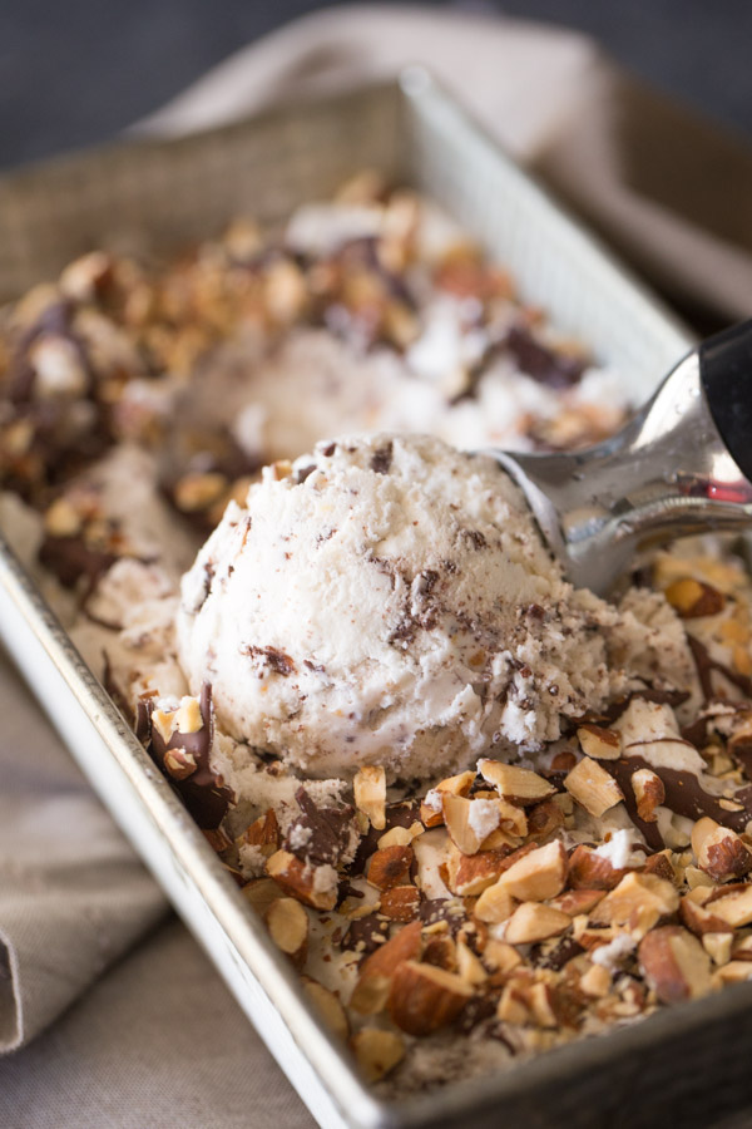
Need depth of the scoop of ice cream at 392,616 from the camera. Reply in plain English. Its depth is about 235 mm.
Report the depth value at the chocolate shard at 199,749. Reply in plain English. Maybe 231 mm.
